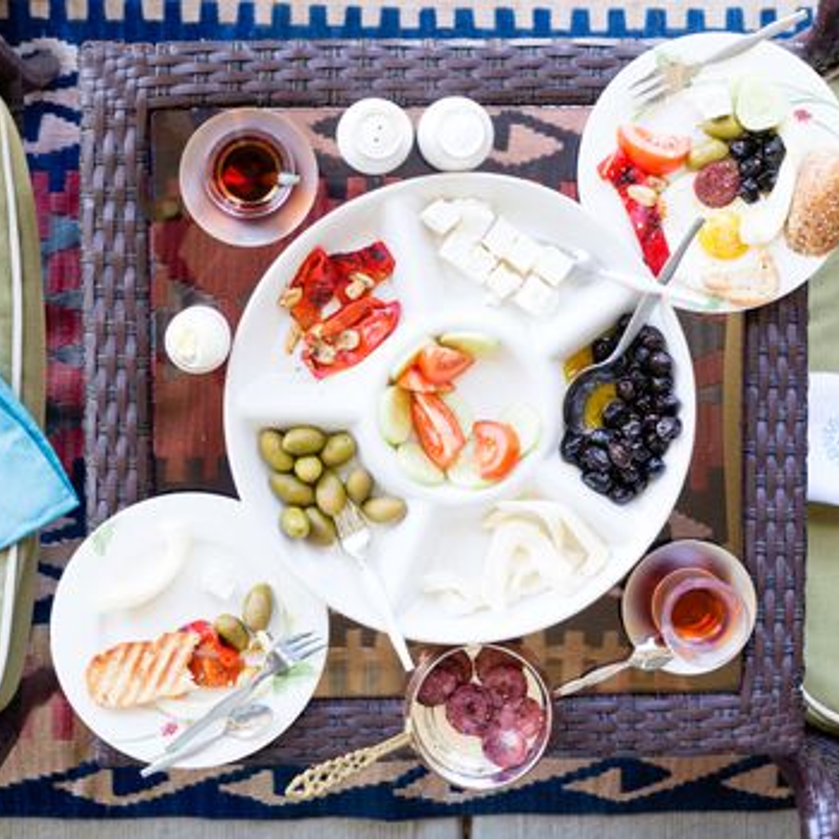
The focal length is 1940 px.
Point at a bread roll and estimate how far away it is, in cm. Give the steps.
Position in the image: (821, 202)
Edges: (809, 255), (833, 152)
Span in pixels = √((833 − 809)² + (255 − 152)²) = 106 px
Actual span ≈ 7.9 cm
Distance from the camera = focal length × actual span / span in pixels = 1940 × 7.9 / 106 = 144.6 cm
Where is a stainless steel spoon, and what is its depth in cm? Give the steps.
Position in the image: (626, 334)
Edges: (564, 423), (703, 221)
Span in pixels = √((703 − 564)² + (423 − 221)²) = 245 px
Actual span ≈ 18.0 cm
Distance from the camera = focal length × actual span / span in pixels = 1940 × 18.0 / 245 = 142.5 cm
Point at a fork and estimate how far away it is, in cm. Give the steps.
Position in the image: (240, 696)
Edges: (140, 775), (317, 636)
Span in pixels = √((317 − 140)² + (775 − 636)²) = 225 px
Actual span ≈ 17.0 cm
Distance from the camera = focal length × actual span / span in pixels = 1940 × 17.0 / 225 = 146.6 cm
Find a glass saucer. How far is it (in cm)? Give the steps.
Position in the image: (257, 224)
Edges: (188, 140), (303, 216)
Span in pixels = √((303 − 188)² + (216 − 140)²) = 138 px
Actual span ≈ 10.5 cm
Distance from the camera = focal length × actual span / span in pixels = 1940 × 10.5 / 138 = 147.6 cm
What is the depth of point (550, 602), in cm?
142.3
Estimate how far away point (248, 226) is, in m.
1.474
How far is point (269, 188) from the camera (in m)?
1.471
